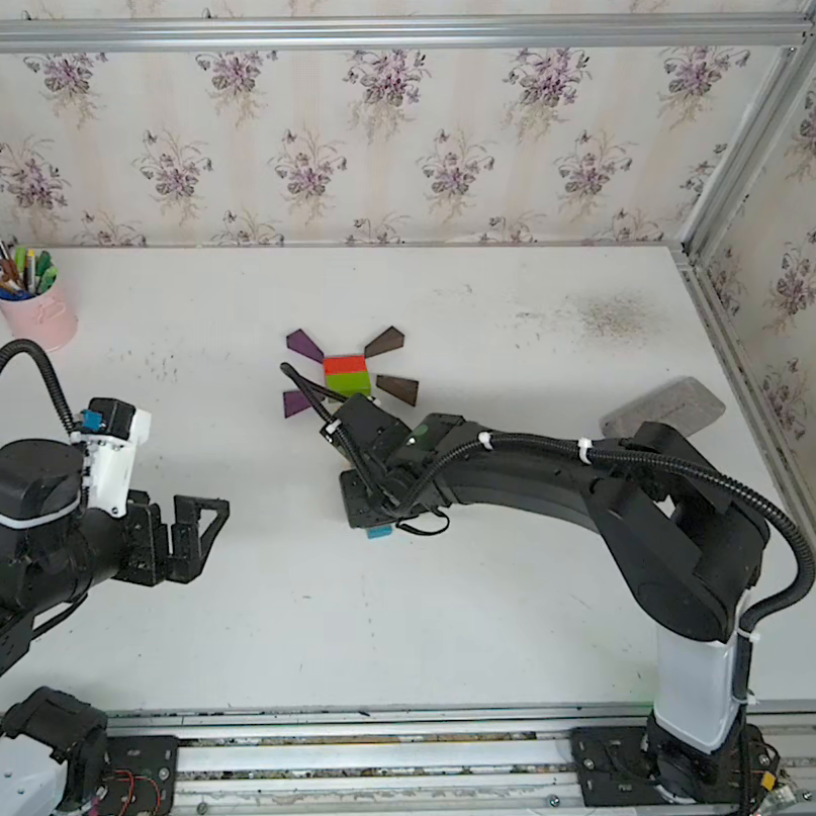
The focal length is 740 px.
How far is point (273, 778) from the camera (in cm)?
75.6
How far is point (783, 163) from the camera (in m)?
1.063
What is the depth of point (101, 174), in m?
1.166
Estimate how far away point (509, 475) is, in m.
0.589
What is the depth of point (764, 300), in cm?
111.3
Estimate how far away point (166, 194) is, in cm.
118.6
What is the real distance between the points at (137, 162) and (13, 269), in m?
0.249
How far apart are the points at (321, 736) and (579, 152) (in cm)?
88.5
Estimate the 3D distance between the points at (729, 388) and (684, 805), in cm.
55.6
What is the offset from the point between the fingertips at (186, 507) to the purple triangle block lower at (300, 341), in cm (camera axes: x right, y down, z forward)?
9.1, -14.2, 39.2
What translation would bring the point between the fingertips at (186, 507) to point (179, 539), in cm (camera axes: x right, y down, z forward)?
1.3, 0.1, -9.8
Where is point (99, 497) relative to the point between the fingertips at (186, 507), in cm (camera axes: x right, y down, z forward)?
-5.1, -3.1, -9.5
